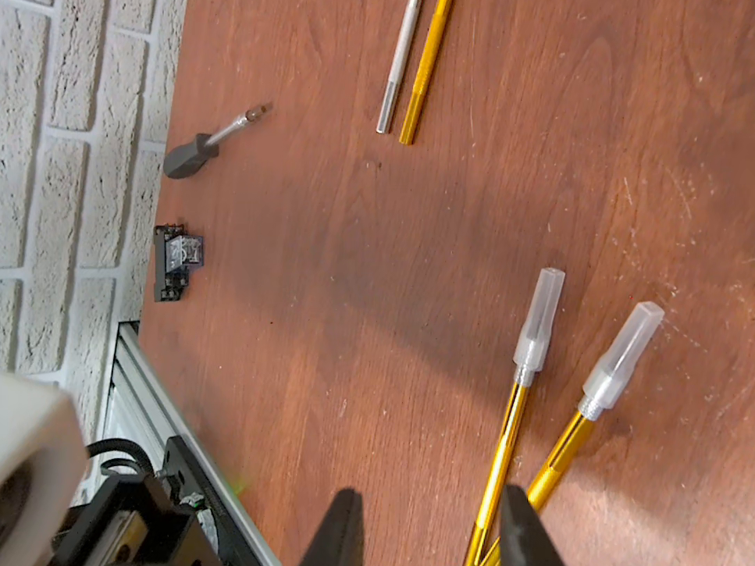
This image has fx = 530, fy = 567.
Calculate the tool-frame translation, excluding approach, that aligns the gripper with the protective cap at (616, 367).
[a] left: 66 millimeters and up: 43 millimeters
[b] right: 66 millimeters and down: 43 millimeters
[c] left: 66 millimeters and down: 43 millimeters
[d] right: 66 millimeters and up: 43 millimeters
b
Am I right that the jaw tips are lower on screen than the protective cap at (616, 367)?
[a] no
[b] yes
b
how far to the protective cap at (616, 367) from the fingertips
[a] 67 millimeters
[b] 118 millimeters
b
